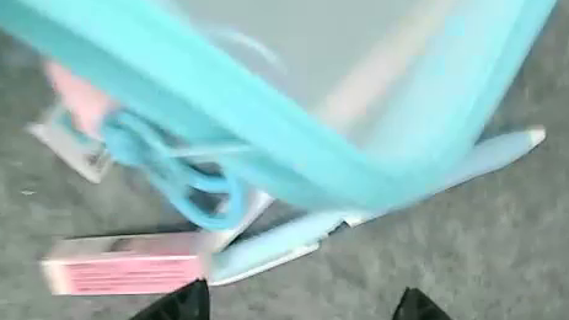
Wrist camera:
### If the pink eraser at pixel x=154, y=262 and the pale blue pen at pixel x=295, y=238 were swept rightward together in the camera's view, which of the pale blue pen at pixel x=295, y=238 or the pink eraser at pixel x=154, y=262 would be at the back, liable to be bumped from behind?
the pink eraser

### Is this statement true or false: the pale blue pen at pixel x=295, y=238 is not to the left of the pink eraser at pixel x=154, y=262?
true

